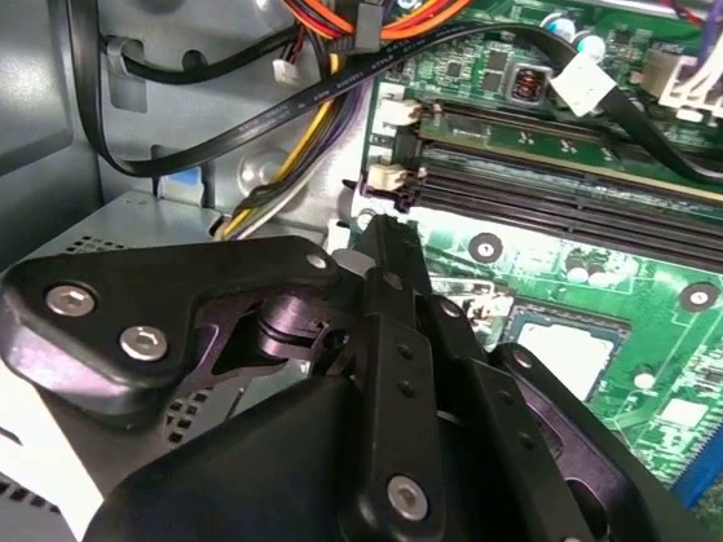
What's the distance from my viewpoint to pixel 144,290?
It's roughly 3.1 inches from the lens.

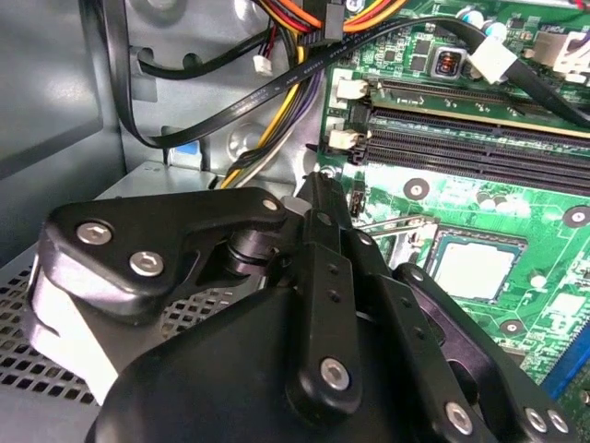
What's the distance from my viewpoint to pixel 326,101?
It's roughly 6.3 inches from the lens.

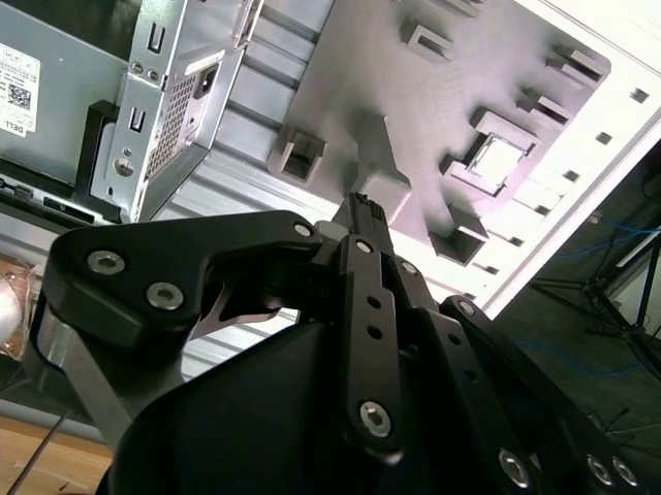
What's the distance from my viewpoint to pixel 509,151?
It's roughly 13.6 inches from the lens.

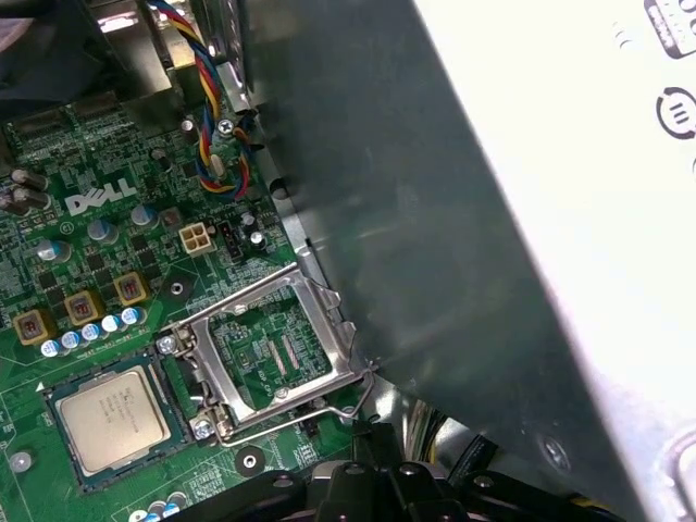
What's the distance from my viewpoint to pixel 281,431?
It's roughly 6.9 inches from the lens.

